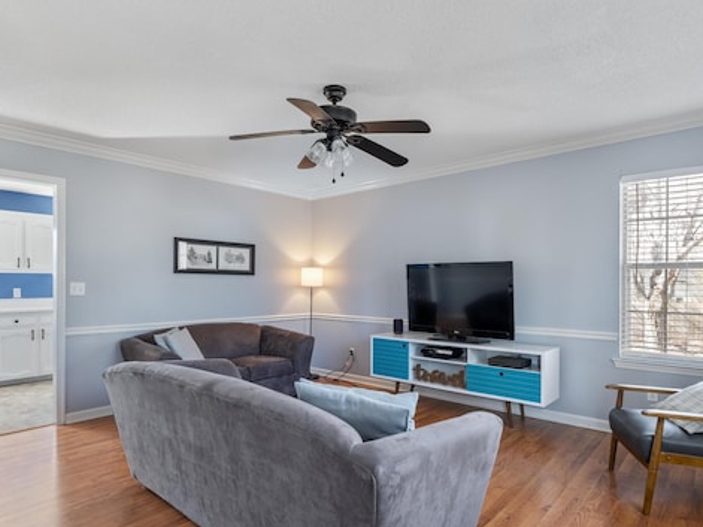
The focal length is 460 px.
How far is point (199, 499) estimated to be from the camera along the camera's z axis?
2.18 meters

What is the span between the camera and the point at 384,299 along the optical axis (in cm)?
534

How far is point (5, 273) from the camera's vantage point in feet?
19.1

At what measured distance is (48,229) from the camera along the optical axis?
600cm

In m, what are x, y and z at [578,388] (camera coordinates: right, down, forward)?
(1.98, 1.09, 3.88)

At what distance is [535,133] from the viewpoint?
3785 millimetres

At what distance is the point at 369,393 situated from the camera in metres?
1.88

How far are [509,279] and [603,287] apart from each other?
2.47ft

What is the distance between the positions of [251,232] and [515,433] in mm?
3624

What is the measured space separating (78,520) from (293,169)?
3581 mm

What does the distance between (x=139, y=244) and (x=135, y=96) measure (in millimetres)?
1824

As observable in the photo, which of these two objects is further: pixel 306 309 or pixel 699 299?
pixel 306 309

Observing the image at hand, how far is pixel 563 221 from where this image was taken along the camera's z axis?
13.1 feet

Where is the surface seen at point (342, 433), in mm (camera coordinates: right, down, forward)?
(-28, 560, 1475)

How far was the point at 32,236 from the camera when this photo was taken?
5.88 metres

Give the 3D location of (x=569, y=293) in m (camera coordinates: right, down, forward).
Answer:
(1.91, 0.27, 3.95)

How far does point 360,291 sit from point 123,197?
2755 mm

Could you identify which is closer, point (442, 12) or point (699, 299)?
point (442, 12)

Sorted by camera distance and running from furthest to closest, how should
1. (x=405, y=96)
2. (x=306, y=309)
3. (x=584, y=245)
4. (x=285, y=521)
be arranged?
(x=306, y=309)
(x=584, y=245)
(x=405, y=96)
(x=285, y=521)

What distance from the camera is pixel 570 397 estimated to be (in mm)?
3921

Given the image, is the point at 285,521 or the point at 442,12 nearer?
the point at 285,521

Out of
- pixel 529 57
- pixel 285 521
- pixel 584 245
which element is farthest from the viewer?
pixel 584 245

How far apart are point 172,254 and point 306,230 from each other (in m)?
1.92
